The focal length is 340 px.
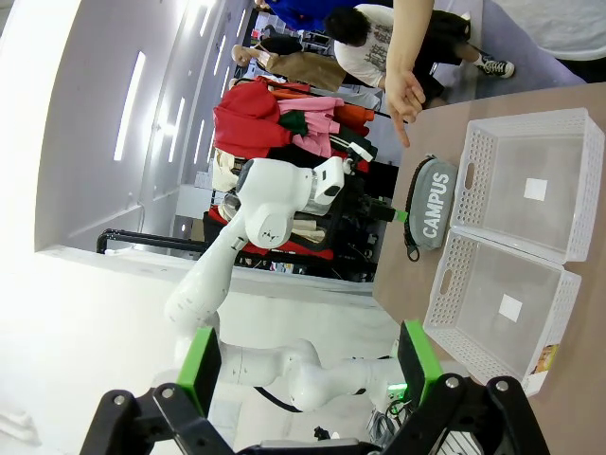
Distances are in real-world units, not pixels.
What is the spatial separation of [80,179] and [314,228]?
5.849 feet

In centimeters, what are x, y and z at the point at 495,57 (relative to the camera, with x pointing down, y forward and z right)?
(-108.6, 169.3, 115.8)

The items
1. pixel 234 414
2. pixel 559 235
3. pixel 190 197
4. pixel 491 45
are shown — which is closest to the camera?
pixel 559 235

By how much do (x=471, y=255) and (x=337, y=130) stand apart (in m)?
1.381

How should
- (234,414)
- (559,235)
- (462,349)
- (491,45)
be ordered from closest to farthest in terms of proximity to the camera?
(559,235) → (462,349) → (491,45) → (234,414)

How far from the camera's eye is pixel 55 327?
5.704ft

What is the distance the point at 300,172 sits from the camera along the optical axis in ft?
2.097

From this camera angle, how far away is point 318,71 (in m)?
2.862

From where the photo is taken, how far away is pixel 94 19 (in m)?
1.649

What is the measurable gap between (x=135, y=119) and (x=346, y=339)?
285.1 centimetres

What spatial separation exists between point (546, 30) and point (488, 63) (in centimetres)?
145.4

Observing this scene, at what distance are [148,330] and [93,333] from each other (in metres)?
0.387

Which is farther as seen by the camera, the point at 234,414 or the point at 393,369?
the point at 234,414

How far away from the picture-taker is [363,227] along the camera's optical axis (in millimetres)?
3424

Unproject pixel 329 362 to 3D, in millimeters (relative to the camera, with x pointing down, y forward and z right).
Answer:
(823, 2107, 147)

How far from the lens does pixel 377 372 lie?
0.983 meters

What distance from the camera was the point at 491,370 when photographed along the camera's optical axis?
48.3 cm

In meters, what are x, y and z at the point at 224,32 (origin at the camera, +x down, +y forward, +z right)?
(-3.758, 5.535, -1.533)

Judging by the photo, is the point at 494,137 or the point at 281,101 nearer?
the point at 494,137

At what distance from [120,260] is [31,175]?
796mm

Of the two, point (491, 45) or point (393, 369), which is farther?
point (491, 45)

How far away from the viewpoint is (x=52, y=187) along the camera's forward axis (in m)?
1.774

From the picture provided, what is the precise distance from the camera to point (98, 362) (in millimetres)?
1829
